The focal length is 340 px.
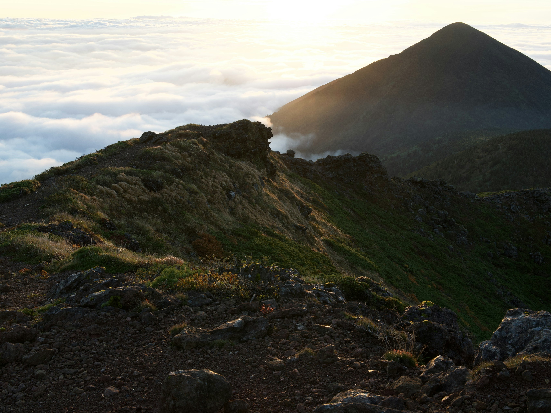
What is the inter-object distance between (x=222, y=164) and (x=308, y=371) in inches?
1234

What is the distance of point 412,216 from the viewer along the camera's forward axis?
60.6 m

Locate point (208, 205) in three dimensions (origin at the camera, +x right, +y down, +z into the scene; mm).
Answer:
(-5463, -122, 28000)

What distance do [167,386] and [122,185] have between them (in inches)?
838

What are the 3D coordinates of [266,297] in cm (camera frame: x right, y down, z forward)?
(-28, 273, 1029)

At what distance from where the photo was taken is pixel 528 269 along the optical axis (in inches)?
2335

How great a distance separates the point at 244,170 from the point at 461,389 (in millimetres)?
33722

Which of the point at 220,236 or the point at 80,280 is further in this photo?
the point at 220,236

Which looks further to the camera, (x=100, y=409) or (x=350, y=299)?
(x=350, y=299)

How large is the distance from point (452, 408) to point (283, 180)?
4478 cm

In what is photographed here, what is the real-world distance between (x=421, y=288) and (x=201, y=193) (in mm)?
24912

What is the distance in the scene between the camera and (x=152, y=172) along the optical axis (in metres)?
28.0

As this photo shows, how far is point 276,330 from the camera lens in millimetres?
8501

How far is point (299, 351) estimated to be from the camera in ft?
24.7

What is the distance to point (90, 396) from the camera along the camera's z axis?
6362 mm

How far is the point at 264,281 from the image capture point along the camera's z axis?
10953 mm

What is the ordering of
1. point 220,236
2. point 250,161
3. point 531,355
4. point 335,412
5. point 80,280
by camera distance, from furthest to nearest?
point 250,161 → point 220,236 → point 80,280 → point 531,355 → point 335,412

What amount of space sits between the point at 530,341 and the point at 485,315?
34.4 metres

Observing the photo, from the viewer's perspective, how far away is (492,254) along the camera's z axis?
2305 inches

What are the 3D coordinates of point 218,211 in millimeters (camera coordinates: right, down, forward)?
(-4724, 388, 28550)

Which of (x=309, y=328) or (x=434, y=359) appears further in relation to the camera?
(x=309, y=328)

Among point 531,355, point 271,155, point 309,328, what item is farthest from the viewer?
point 271,155

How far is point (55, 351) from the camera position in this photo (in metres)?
7.53
